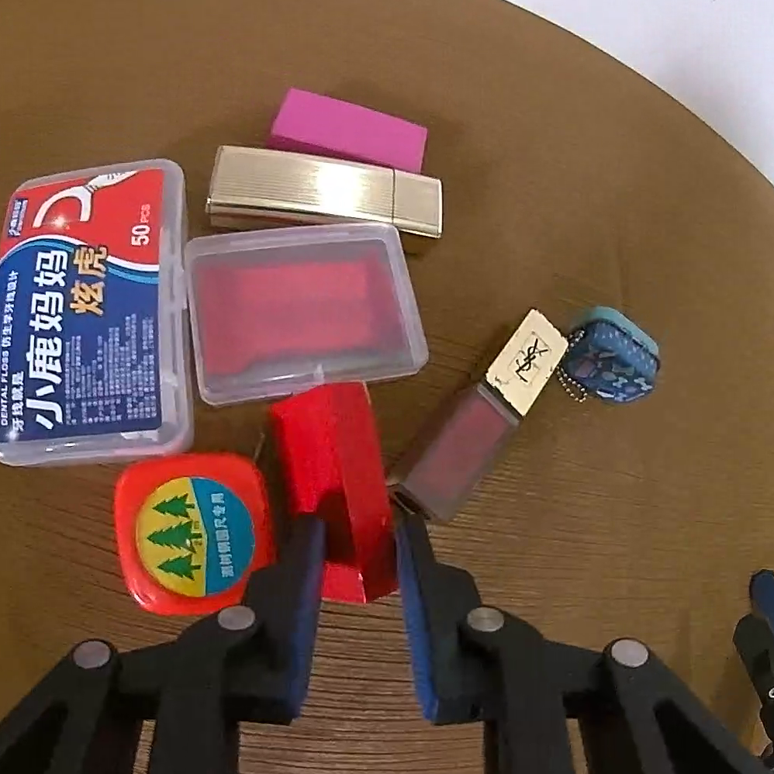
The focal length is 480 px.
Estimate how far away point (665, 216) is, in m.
0.25
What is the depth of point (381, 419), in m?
0.17
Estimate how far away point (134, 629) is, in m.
0.13
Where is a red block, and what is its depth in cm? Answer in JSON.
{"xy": [336, 485], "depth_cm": 12.5}
